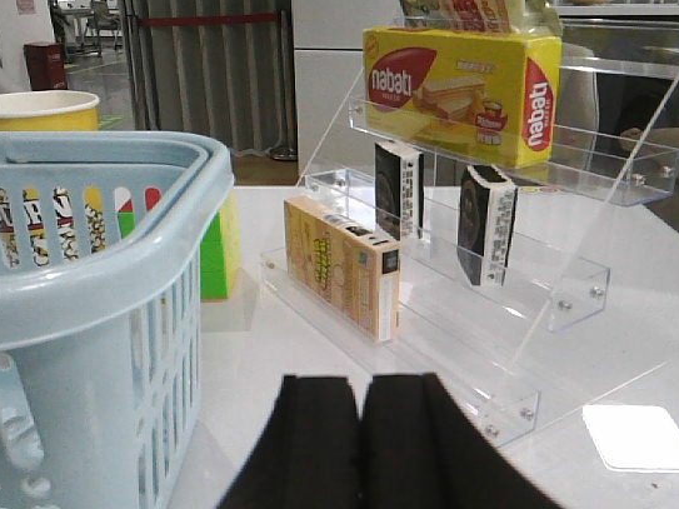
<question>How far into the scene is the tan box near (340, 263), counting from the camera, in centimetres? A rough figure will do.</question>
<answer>51 cm.</answer>
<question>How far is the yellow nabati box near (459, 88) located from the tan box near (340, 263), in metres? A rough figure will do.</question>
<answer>0.17 m.</answer>
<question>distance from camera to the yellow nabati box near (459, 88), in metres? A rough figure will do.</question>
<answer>0.48 m.</answer>
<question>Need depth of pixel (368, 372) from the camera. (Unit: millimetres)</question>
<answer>468 mm.</answer>
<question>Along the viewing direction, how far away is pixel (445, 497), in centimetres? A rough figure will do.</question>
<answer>8 cm.</answer>
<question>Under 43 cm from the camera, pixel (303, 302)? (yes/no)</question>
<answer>No.</answer>
